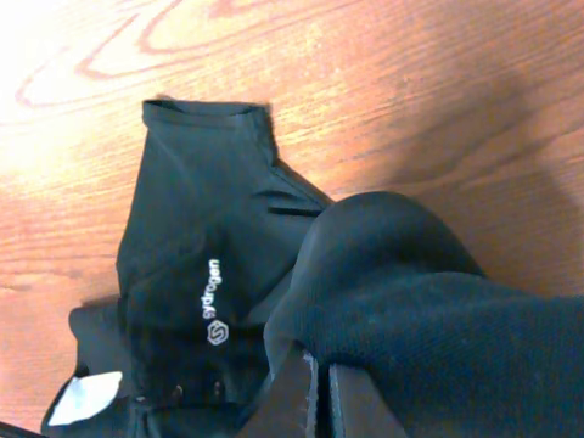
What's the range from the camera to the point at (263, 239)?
37.0 cm
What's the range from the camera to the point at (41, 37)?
53.1 cm
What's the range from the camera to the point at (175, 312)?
38.9 cm
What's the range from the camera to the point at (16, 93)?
54.0 cm
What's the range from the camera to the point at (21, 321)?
49.2 cm
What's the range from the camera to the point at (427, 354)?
8.9 cm
